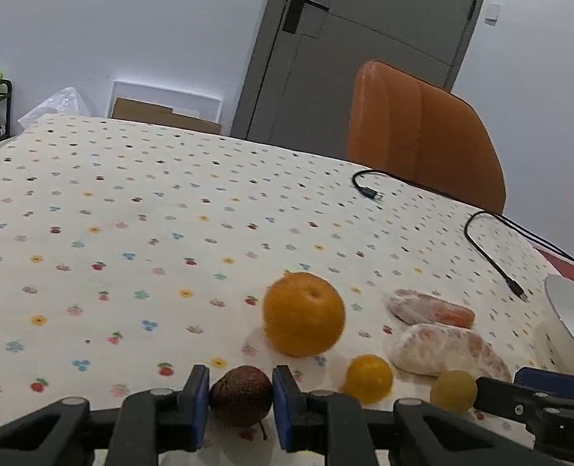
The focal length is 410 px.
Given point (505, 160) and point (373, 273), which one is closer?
point (373, 273)

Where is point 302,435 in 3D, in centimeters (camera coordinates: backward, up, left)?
(-9.5, -5.2, -0.5)

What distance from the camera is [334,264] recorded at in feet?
0.976

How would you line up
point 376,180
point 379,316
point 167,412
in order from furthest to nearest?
1. point 376,180
2. point 379,316
3. point 167,412

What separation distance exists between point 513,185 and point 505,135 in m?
0.207

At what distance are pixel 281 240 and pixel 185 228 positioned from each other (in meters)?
0.072

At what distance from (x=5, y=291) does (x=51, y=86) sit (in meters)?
1.649

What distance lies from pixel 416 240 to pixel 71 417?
0.364 m

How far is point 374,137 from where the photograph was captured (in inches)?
23.14

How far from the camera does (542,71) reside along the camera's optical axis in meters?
1.141

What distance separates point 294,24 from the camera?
4.855 ft

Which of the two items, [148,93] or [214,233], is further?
[148,93]

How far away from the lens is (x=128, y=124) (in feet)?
1.436

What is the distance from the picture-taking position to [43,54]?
1347 millimetres

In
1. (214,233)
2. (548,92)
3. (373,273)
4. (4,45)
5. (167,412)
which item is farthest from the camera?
(4,45)

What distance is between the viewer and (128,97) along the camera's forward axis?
58.95 inches

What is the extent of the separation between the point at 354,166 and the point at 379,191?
0.062 meters

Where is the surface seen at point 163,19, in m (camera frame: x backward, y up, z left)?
(-1.399, 0.868, 0.463)

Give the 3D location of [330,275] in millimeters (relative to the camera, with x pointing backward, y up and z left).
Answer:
(-281, -29, -31)

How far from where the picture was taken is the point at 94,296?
18.9 centimetres

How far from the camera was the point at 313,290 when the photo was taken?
193mm

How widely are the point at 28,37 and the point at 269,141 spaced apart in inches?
45.50

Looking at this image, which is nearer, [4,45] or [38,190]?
[38,190]
